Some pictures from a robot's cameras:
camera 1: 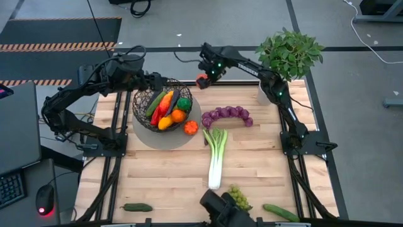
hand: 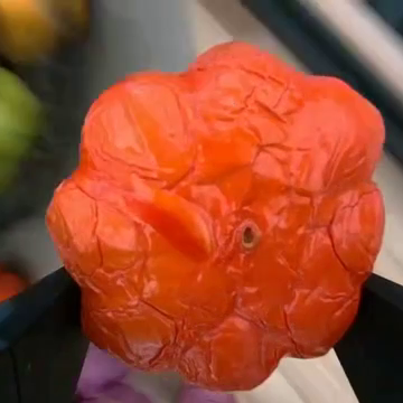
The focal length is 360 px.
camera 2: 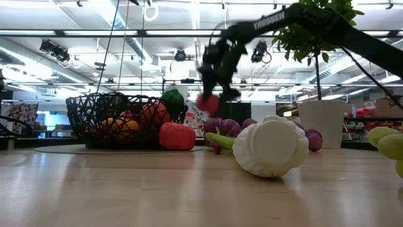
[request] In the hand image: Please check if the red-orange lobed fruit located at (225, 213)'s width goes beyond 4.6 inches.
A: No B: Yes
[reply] A
